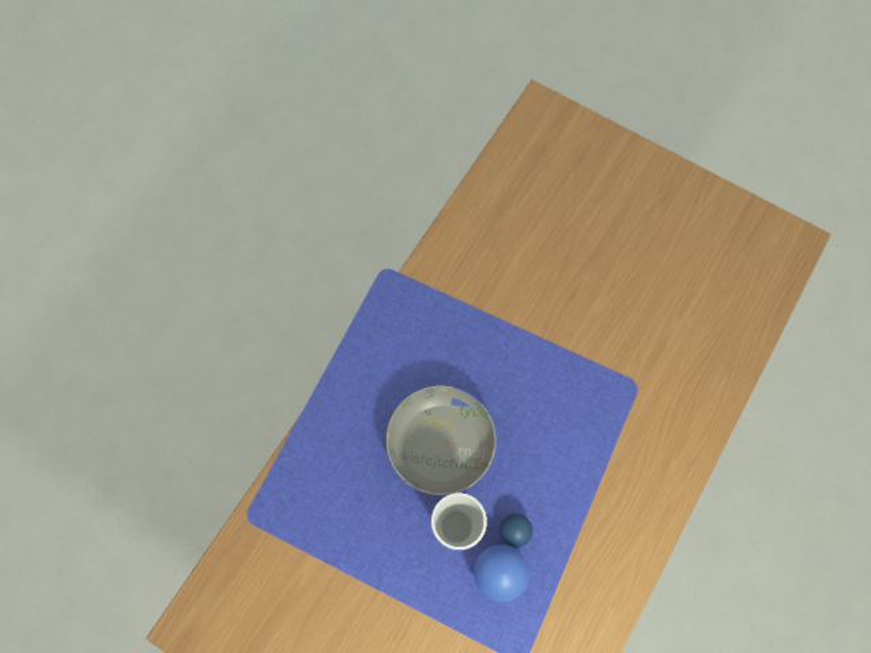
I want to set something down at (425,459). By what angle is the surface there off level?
0°

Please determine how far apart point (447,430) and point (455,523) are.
122mm

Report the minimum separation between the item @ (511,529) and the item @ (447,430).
57mm

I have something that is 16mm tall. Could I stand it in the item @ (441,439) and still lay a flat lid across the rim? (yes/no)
yes

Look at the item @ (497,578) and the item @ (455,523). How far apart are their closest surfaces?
19mm

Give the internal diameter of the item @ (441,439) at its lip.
140mm

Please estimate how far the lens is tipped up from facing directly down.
18°

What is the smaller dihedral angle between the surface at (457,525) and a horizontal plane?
0°

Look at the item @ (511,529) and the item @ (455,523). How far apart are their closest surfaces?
29mm

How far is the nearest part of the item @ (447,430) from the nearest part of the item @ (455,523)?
12mm

